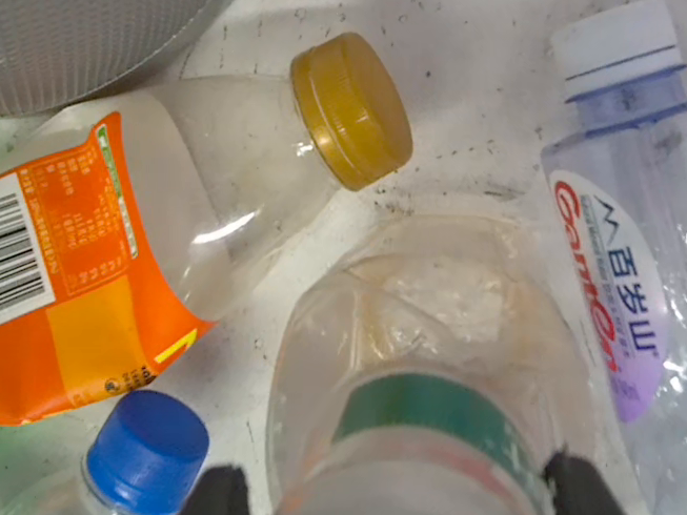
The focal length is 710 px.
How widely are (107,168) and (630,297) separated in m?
0.150

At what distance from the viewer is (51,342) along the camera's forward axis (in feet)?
0.741

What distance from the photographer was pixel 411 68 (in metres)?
0.223

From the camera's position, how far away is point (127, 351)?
0.224m

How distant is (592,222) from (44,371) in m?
0.161

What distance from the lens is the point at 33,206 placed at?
22.2cm

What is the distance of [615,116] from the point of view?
0.585 ft

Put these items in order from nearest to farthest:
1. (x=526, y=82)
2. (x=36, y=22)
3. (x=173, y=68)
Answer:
(x=36, y=22) < (x=526, y=82) < (x=173, y=68)

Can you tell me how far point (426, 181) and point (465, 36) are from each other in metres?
0.046

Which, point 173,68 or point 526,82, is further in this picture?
point 173,68

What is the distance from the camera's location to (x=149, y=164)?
0.207 metres

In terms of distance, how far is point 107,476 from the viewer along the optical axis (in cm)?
21.5

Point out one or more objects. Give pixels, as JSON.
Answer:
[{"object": "red-label bottle", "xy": [426, 326]}]

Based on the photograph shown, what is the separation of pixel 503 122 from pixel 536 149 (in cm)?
1.3

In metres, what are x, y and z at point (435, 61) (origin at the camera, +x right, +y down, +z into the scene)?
(0.030, -0.060, 0.221)

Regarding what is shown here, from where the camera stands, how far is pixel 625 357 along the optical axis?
0.182 metres

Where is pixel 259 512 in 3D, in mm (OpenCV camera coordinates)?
(-26, 74, 255)

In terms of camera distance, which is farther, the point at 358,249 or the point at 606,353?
the point at 358,249
